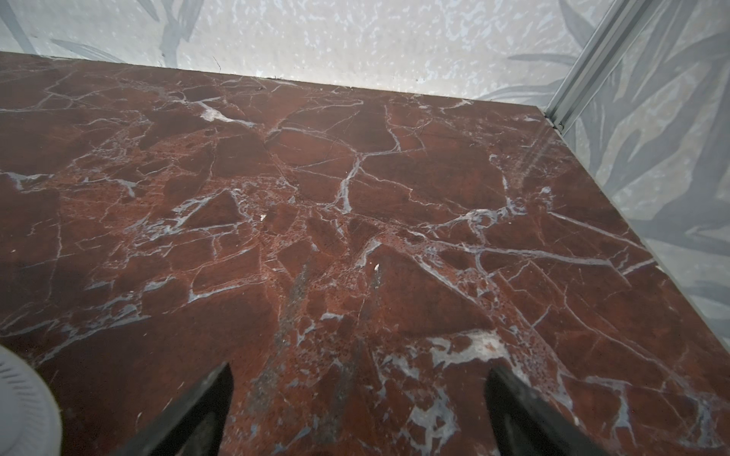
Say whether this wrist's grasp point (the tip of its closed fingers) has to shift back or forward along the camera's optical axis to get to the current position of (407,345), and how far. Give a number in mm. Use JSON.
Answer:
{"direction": "forward", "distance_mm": 70}

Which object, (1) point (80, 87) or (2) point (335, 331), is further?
(1) point (80, 87)

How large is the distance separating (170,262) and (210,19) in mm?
342

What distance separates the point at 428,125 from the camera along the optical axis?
12.78 inches

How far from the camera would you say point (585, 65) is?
361mm

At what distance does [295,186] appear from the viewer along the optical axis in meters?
0.240

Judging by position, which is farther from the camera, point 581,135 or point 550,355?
point 581,135

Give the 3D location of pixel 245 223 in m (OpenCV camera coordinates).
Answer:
(-0.090, -0.005, 0.210)

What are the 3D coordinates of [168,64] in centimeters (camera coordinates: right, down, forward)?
(-28.4, -23.5, 39.0)

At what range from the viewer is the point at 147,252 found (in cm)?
18.7

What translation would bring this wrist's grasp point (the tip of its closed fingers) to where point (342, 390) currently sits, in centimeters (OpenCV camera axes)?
(-0.6, 3.5, 5.2)

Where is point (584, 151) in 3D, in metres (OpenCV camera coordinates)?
(0.344, -0.109, 0.385)

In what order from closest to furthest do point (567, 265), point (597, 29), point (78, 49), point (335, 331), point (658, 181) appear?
1. point (335, 331)
2. point (567, 265)
3. point (658, 181)
4. point (597, 29)
5. point (78, 49)

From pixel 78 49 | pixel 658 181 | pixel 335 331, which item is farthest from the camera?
pixel 78 49

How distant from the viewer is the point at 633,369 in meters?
0.168

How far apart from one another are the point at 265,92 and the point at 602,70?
456mm

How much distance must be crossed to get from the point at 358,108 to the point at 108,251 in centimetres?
28.5

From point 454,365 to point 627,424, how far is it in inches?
3.95

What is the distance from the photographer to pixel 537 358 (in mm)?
167

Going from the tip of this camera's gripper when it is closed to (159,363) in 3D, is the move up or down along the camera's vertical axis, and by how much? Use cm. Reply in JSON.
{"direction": "down", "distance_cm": 2.1}

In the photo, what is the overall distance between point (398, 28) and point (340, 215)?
0.947ft

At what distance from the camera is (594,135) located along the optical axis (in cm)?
37.0

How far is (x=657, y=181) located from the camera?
11.50 inches

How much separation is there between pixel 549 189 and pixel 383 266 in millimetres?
208

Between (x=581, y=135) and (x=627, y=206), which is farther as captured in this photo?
(x=581, y=135)

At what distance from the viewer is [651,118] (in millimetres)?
302

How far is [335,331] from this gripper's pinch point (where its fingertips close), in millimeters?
73
